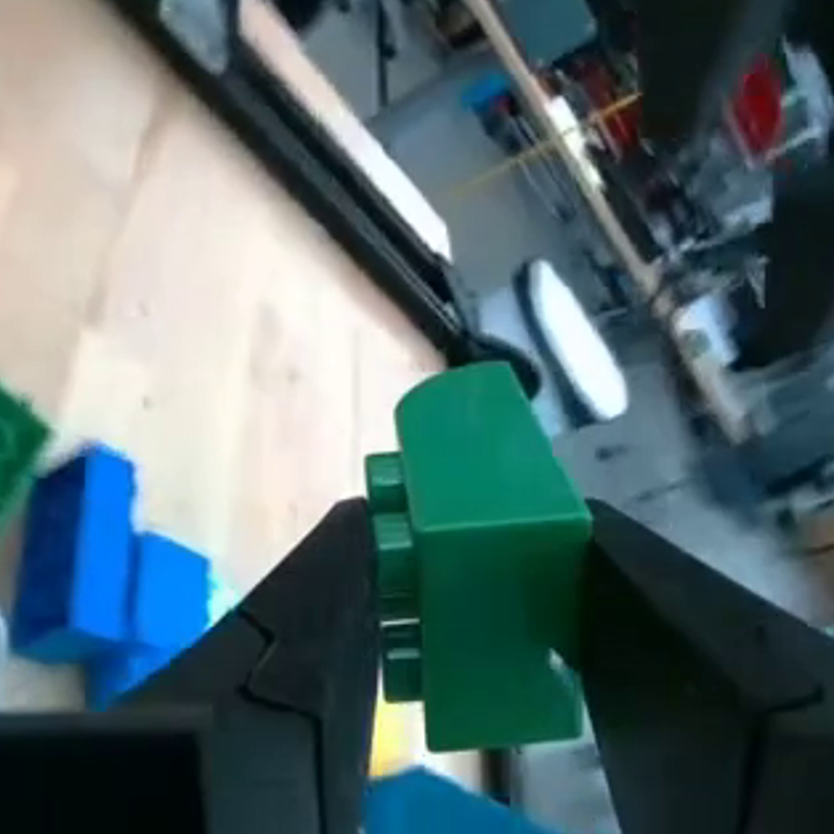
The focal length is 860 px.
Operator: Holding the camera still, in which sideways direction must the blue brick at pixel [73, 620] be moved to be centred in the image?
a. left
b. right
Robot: b.
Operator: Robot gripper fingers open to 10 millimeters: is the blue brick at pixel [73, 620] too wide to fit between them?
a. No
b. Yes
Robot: b.
